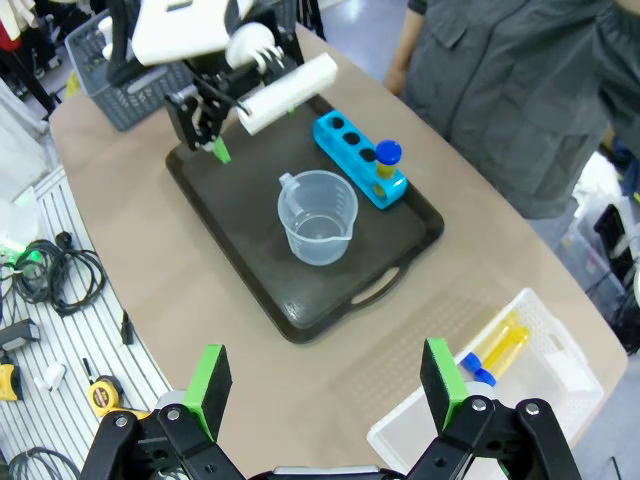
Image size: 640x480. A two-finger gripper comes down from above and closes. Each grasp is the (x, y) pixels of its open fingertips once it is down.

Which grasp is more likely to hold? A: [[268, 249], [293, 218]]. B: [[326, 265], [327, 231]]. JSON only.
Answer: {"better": "B", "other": "blocked"}

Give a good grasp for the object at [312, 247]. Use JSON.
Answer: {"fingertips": [[309, 271], [330, 227]]}

